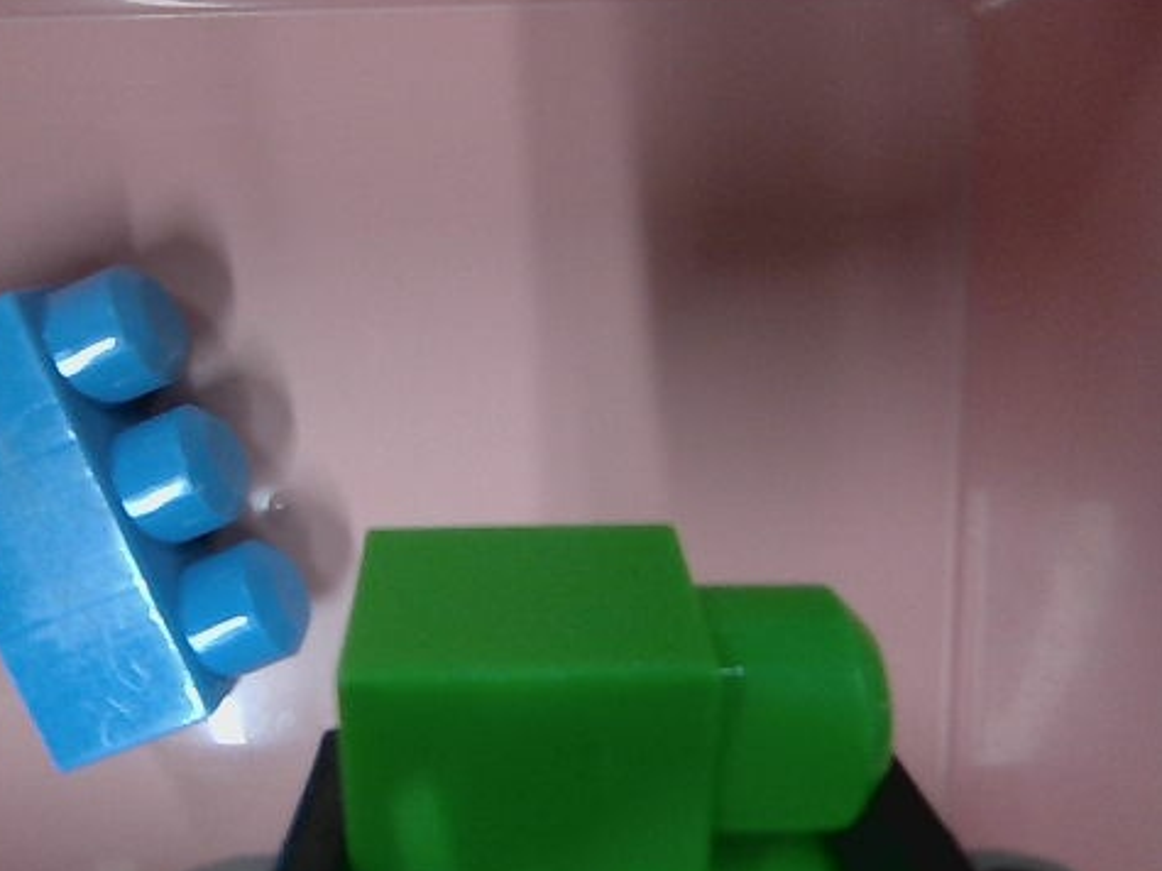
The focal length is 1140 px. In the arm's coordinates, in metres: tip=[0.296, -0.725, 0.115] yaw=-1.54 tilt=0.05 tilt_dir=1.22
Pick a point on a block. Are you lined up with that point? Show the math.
Block: at (79, 507)
Where the gripper would land: (599, 783)
Gap right in the image ≈ -0.105 m
Gap up in the image ≈ 0.025 m
Image right, in the arm's axes = (cos(yaw), sin(yaw)) = (cos(-1.54), sin(-1.54)) = (0.031, -1.000)
Image up, in the arm's axes = (-sin(yaw), cos(yaw)) = (1.000, 0.031)
Move = gap right × image right + gap up × image up = -0.105 × (0.031, -1.000) + 0.025 × (1.000, 0.031) = (0.022, 0.106) m
Goal = tip + move = (0.296, -0.725) + (0.022, 0.106) = (0.318, -0.619) m
Distance to move = √(0.022² + 0.106²) = 0.108 m
Lined up (within 0.02 m)? 0.108 ≥ 0.02, so no
